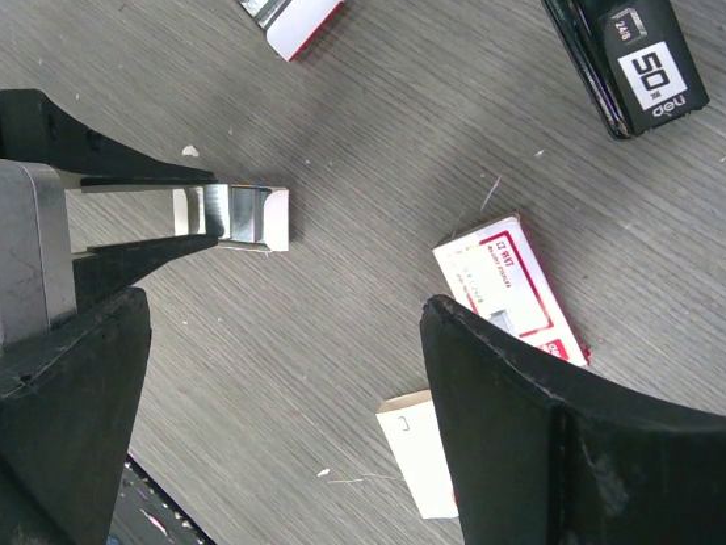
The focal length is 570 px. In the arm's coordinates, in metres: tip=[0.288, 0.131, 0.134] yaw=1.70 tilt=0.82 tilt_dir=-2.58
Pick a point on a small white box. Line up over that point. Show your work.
Small white box: at (407, 419)
Where the gripper would land: (396, 240)
Offset right in the image ≈ 0.011 m
Offset up in the image ≈ -0.080 m
Image right, in the arm's axes = (cos(yaw), sin(yaw)) = (cos(1.70), sin(1.70)) = (-0.129, 0.992)
Image up, in the arm's axes = (-sin(yaw), cos(yaw)) = (-0.992, -0.129)
Move = offset right * image right + offset up * image up = 0.011 * (-0.129, 0.992) + (-0.080) * (-0.992, -0.129) = (0.078, 0.021) m
Goal = tip + move = (0.288, 0.131) + (0.078, 0.021) = (0.366, 0.152) m
Distance to move = sqrt(0.078^2 + 0.021^2) = 0.081 m
Lined up before moving (within 0.02 m)? 0.081 >= 0.02, so no
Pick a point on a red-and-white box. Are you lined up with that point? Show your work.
Red-and-white box: at (489, 263)
Where the gripper would land: (396, 240)
Offset right in the image ≈ 0.043 m
Offset up in the image ≈ -0.005 m
Image right, in the arm's axes = (cos(yaw), sin(yaw)) = (cos(1.70), sin(1.70)) = (-0.129, 0.992)
Image up, in the arm's axes = (-sin(yaw), cos(yaw)) = (-0.992, -0.129)
Move = offset right * image right + offset up * image up = 0.043 * (-0.129, 0.992) + (-0.005) * (-0.992, -0.129) = (-0.001, 0.043) m
Goal = tip + move = (0.288, 0.131) + (-0.001, 0.043) = (0.287, 0.174) m
Distance to move = sqrt((-0.001)^2 + 0.043^2) = 0.043 m
Lined up (within 0.02 m)? 0.043 >= 0.02, so no
